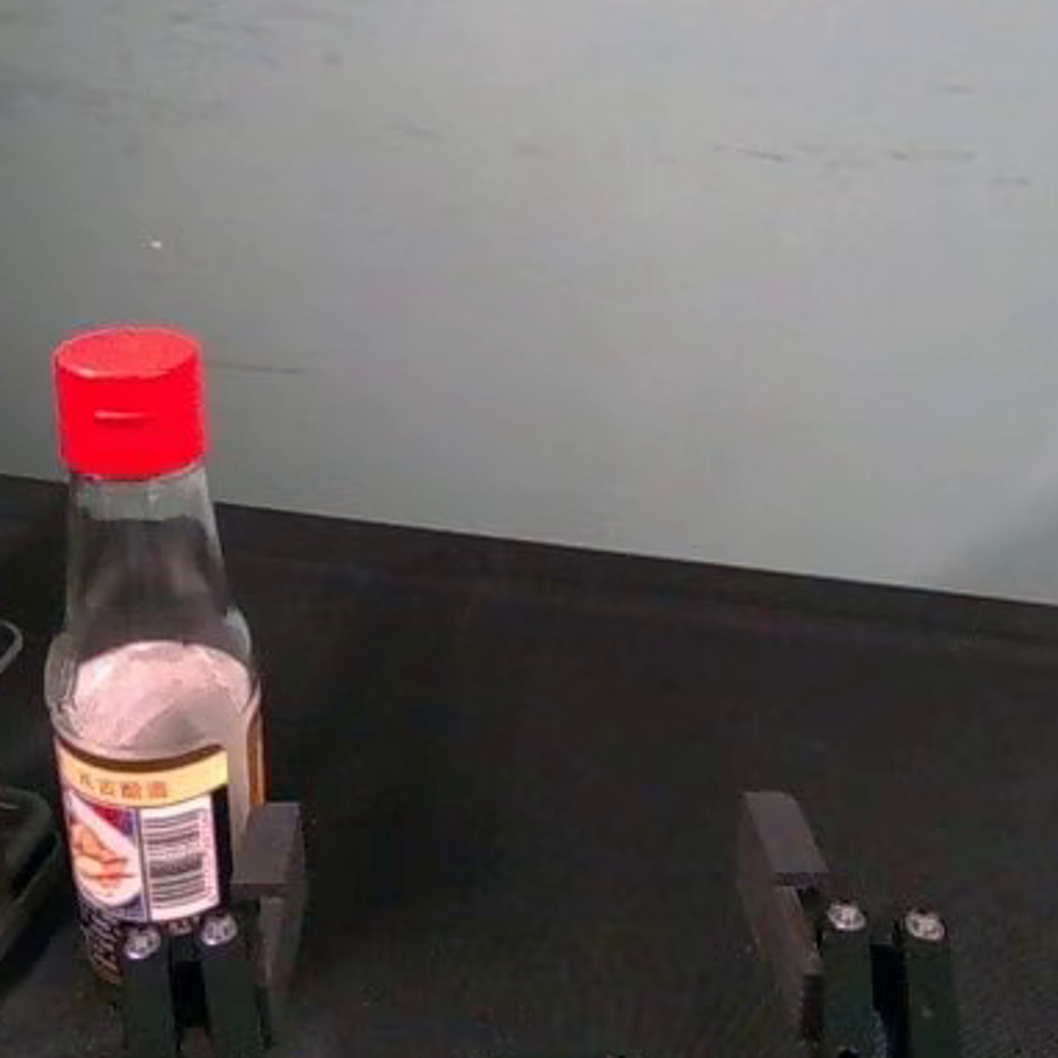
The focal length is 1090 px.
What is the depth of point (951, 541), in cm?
82.6
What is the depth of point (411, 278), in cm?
80.4
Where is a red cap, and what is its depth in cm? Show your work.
Location: (126, 380)
Opposite edges: (59, 407), (203, 398)
Apparent size = √((203 − 59)² + (407 − 398)²) = 144 px
Real size ≈ 2.8 cm
Distance from the camera = focal length × real size ÷ apparent size = 1090 × 2.8 ÷ 144 = 21.2 cm
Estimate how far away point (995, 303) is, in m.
0.746
